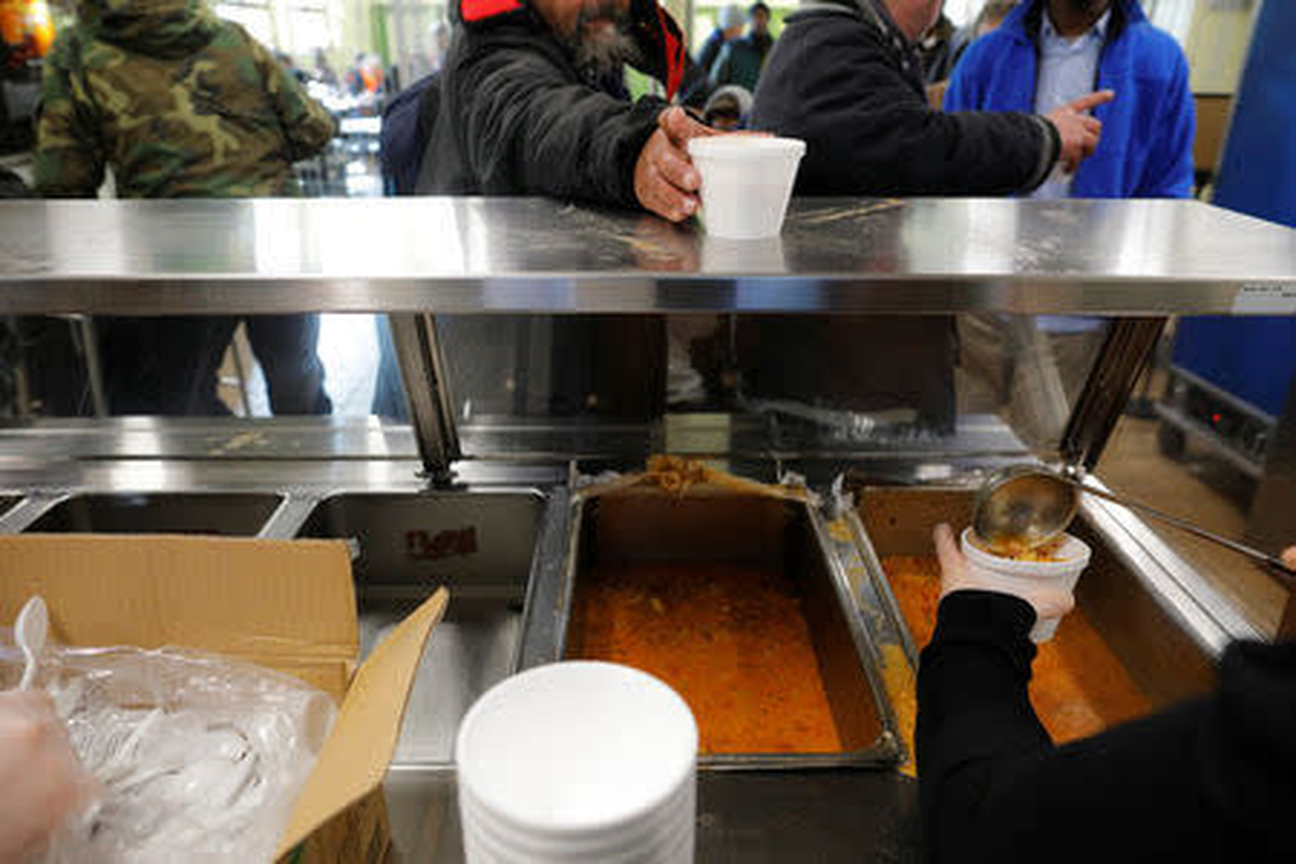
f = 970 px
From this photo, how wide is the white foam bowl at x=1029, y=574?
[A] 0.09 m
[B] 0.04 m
[A] 0.09 m

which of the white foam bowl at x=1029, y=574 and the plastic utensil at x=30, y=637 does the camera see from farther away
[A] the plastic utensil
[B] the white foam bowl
[B] the white foam bowl

